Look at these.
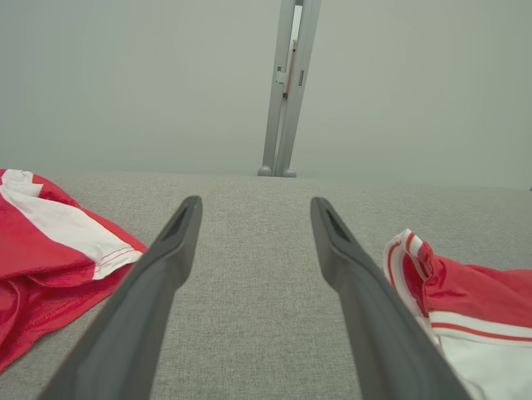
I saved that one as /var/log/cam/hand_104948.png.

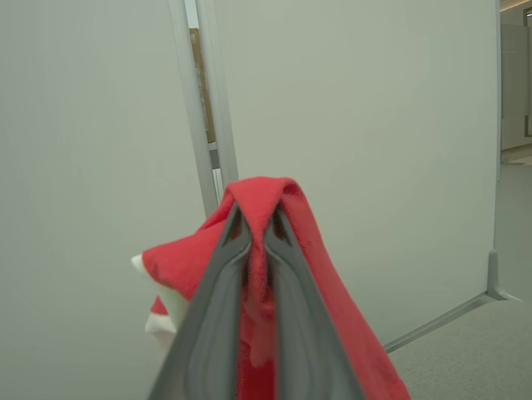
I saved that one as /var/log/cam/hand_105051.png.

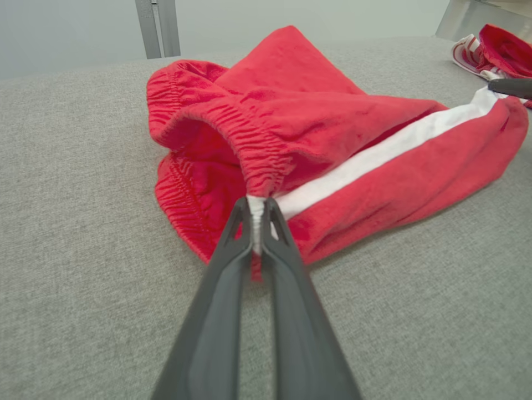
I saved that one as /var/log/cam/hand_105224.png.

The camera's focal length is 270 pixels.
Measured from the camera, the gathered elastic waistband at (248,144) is ten centimetres away.
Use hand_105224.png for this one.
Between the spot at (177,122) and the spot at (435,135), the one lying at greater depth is the spot at (435,135).
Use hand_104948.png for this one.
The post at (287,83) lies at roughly sixty-seven centimetres from the camera.
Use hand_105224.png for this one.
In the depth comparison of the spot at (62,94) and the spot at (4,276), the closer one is the spot at (4,276).
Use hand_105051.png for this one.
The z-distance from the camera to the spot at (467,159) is eighty-nine centimetres.
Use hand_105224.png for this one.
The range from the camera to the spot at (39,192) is sixteen centimetres.
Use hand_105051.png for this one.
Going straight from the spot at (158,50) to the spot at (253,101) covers twenty-one centimetres.
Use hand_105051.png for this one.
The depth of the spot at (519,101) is three hundred fifty-three centimetres.
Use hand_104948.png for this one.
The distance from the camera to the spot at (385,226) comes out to thirty-five centimetres.
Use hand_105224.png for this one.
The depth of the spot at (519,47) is thirty-three centimetres.
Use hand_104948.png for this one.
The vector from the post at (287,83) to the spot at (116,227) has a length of fifty-five centimetres.
